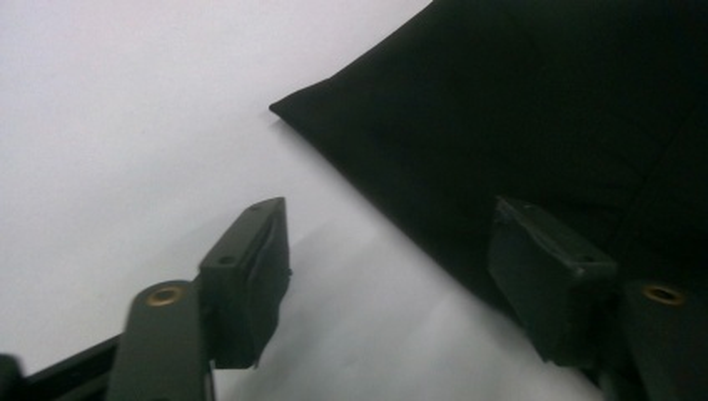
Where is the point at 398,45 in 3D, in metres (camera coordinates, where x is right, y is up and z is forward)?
(0.021, 0.073, 0.171)

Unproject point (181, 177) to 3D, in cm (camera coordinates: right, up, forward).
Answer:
(-6.2, 0.8, 12.9)

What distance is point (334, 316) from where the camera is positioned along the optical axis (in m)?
0.110

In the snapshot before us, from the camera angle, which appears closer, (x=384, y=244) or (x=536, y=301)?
(x=536, y=301)

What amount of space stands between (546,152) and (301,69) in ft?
0.354

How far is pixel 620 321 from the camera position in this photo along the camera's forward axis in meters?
0.061

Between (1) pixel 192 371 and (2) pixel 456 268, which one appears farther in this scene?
(2) pixel 456 268

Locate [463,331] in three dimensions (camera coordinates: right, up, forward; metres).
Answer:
(0.033, -0.040, 0.111)

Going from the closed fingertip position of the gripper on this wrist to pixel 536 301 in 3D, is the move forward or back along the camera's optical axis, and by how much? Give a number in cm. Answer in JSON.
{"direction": "back", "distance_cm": 3.8}

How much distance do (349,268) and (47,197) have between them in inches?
4.12

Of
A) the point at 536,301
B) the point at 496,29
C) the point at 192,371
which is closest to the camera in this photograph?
the point at 192,371

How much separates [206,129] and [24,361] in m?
0.089

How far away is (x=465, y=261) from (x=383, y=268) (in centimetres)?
2.6

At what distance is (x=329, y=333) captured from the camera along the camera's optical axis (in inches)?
4.23

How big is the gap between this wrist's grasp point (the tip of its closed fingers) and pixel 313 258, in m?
0.026

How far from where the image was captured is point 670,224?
11.5 cm

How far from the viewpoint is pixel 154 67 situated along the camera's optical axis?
0.154m

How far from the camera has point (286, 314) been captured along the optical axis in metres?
0.109

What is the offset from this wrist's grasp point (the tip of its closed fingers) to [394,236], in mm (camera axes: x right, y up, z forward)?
(4, -5, 11)

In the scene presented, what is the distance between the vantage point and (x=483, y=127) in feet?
0.498

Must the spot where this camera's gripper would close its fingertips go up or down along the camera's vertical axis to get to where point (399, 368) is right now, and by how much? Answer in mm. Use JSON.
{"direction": "down", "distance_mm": 41}

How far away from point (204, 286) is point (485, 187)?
0.096 metres

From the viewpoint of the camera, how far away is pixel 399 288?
0.116 meters

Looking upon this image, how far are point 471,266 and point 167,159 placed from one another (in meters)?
0.112

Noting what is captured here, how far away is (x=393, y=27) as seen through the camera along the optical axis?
0.593 ft

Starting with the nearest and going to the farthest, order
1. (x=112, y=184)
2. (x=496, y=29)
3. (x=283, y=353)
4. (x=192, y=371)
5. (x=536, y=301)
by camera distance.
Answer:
(x=192, y=371), (x=536, y=301), (x=283, y=353), (x=112, y=184), (x=496, y=29)

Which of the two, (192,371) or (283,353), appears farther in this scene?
(283,353)
